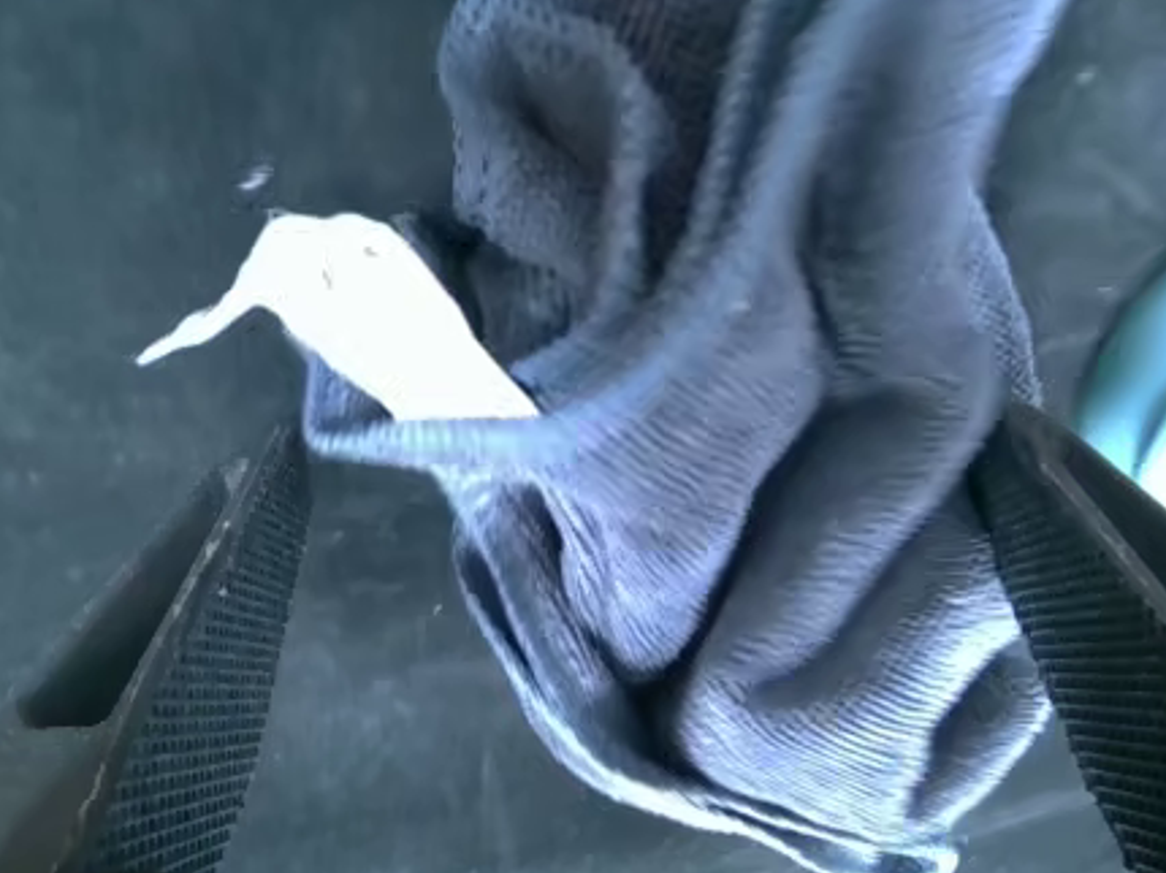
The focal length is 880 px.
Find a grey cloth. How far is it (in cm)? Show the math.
Location: (790, 424)
Endpoints: (307, 424), (979, 439)
Size in the image = √((979 - 307)² + (439 - 424)²) = 672 px
Real size ≈ 7.6 cm
Distance from the camera = focal length · real size / size in the image = 880 · 7.6 / 672 = 10.0 cm
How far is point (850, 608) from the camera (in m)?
0.108
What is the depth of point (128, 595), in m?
0.086
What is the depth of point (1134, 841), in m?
0.084
